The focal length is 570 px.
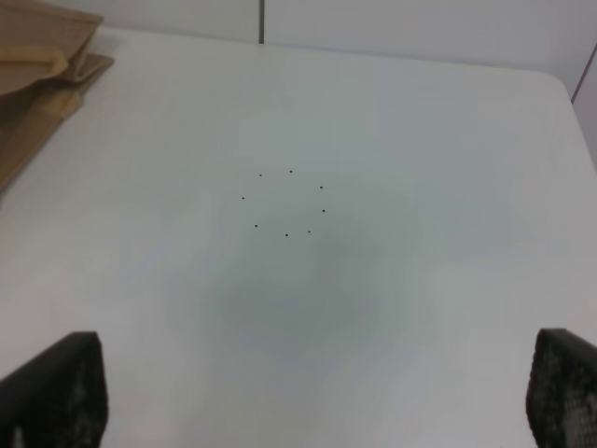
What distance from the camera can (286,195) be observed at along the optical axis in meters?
0.52

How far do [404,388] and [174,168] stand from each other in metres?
0.29

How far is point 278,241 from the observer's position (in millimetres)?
484

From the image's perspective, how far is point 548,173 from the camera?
55.5 cm

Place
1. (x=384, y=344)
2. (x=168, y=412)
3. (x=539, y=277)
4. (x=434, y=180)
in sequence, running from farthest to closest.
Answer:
(x=434, y=180), (x=539, y=277), (x=384, y=344), (x=168, y=412)

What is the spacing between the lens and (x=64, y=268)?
1.500ft

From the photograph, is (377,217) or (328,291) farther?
(377,217)

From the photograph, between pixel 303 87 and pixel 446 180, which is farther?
pixel 303 87

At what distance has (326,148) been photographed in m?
0.56

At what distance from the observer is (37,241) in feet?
1.56

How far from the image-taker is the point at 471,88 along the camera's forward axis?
25.34 inches

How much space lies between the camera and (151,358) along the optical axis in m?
0.41

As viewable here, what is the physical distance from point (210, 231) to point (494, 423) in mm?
265

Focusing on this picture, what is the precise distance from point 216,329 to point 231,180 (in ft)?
0.52

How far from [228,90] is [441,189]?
0.843ft

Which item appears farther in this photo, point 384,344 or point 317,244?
point 317,244

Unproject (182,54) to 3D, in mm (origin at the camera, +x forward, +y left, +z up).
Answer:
(666, 138, 198)

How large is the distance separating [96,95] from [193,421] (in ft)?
1.24

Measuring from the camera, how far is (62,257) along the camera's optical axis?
1.523 feet

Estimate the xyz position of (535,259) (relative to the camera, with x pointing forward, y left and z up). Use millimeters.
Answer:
(483, -198, -30)

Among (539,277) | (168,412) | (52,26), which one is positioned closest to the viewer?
(168,412)

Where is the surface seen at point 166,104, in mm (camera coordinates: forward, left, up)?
(603, 141, 128)

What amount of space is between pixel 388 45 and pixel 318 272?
35.0cm
